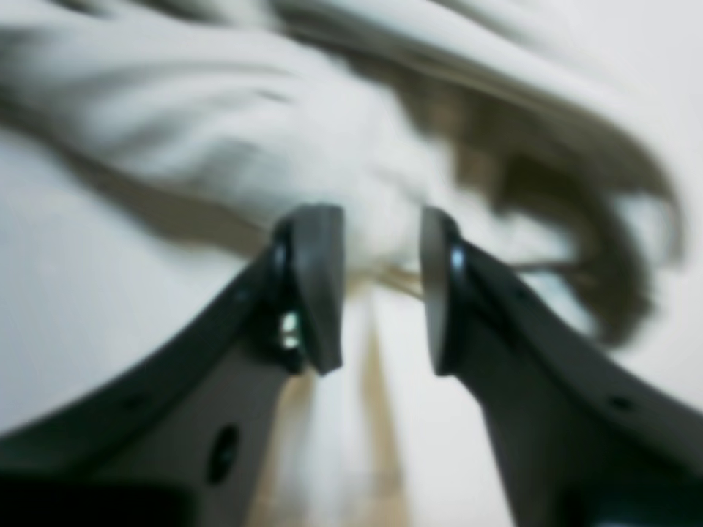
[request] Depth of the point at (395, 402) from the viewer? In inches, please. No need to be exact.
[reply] 7 inches.
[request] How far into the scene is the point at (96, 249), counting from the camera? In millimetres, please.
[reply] Around 159 millimetres.
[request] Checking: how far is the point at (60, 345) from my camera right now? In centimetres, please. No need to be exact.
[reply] Depth: 17 centimetres.
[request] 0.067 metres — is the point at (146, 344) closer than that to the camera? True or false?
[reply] False
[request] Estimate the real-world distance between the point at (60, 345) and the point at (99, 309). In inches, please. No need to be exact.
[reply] Estimated: 1 inch.
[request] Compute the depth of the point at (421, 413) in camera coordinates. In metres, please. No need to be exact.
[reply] That's 0.18 metres.
